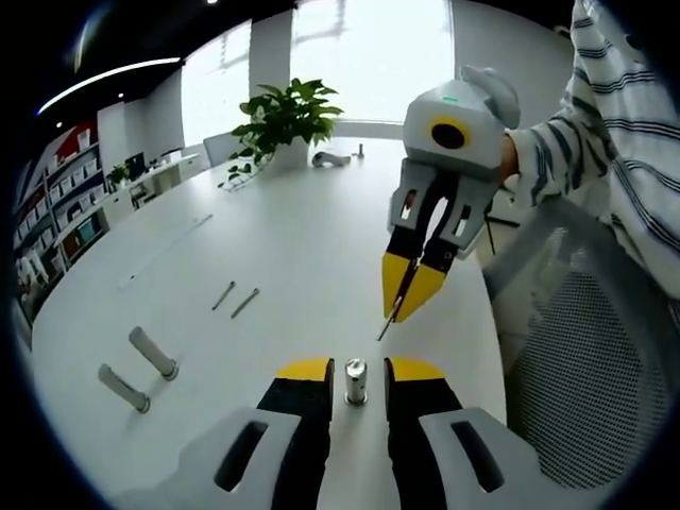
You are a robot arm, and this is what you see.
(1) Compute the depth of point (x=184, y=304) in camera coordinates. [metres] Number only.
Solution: 0.237
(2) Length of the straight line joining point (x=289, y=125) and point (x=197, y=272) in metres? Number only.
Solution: 0.607
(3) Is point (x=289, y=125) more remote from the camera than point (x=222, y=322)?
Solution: yes
